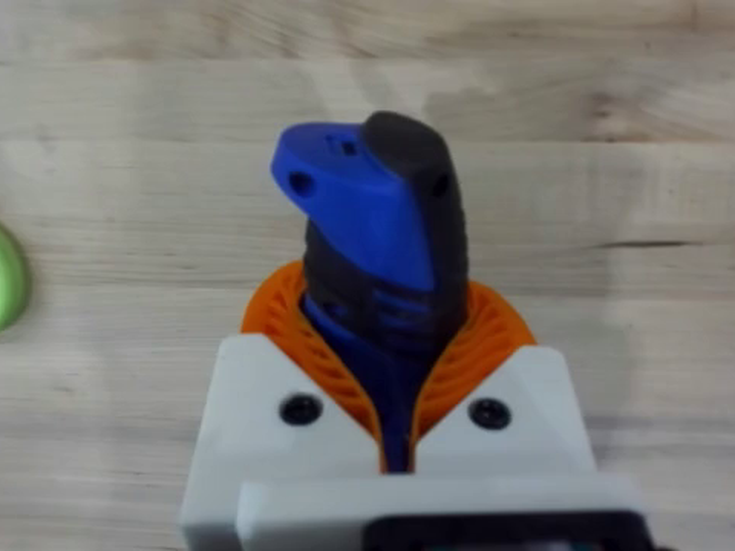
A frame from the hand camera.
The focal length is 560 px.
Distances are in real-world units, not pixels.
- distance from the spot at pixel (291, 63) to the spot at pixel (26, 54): 158 mm.
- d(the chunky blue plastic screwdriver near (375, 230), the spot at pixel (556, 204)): 211 mm.
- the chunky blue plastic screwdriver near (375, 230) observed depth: 149 mm.
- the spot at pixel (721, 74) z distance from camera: 301 mm.
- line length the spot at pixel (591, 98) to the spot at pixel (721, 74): 70 mm.
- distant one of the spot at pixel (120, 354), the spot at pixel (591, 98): The spot at pixel (120, 354).
